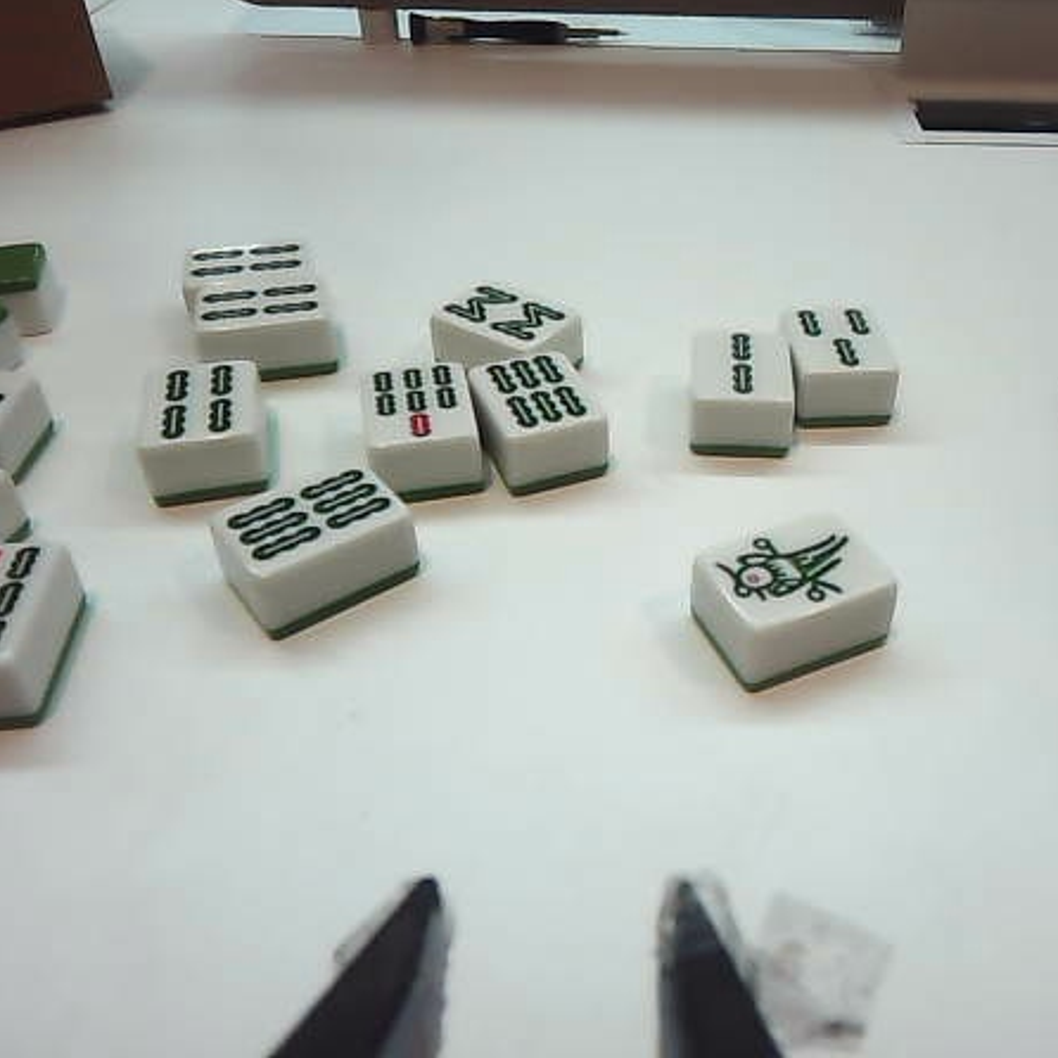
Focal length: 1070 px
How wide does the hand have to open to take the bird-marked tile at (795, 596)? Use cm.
4.9 cm
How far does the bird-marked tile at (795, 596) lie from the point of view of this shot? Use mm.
262 mm
